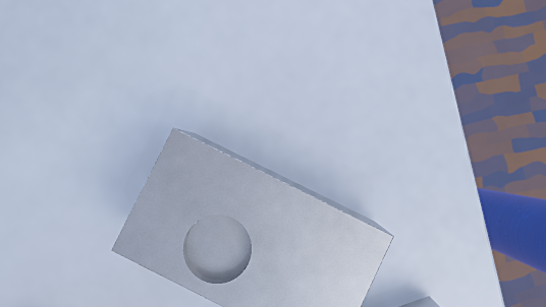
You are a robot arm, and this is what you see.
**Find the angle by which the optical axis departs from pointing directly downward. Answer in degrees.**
2 degrees.

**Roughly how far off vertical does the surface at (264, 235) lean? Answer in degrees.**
90 degrees.

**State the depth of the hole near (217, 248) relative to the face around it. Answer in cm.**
1.0cm.

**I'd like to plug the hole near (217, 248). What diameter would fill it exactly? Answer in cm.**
3.9cm.

